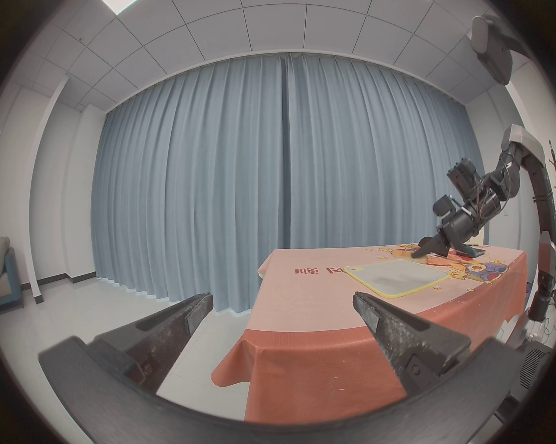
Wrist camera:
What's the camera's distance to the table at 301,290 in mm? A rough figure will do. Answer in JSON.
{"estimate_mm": 301}
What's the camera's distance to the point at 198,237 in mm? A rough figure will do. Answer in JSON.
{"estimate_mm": 1289}
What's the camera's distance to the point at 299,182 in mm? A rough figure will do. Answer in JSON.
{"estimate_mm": 1212}
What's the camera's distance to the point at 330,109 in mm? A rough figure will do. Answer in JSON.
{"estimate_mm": 1186}
